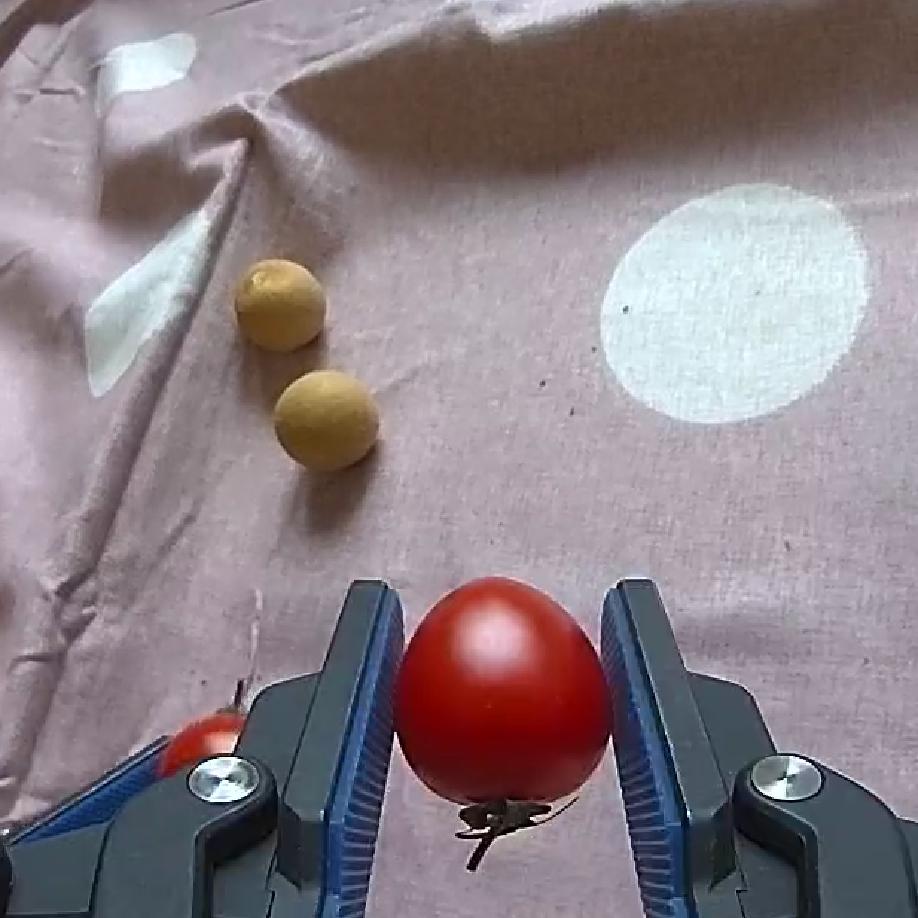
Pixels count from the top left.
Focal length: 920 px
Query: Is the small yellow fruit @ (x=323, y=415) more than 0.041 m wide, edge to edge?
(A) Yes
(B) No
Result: (B) No
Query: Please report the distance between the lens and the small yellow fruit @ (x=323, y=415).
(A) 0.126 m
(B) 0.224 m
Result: (B) 0.224 m
